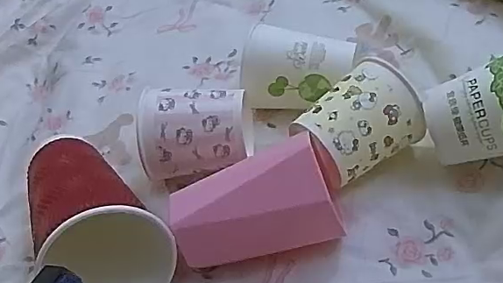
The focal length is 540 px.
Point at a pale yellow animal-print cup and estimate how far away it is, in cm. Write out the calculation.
Position in the image: (365, 121)
Edges: (332, 86), (389, 157)
Apparent size = √((389 - 332)² + (157 - 86)²) = 91 px
Real size ≈ 5.9 cm
Depth = focal length × real size / apparent size = 540 × 5.9 / 91 = 35.0 cm
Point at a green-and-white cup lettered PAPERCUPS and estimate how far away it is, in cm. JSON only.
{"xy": [492, 102], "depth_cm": 31.5}
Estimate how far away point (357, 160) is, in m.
0.329
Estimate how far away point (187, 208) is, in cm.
31.0
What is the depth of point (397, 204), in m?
0.345
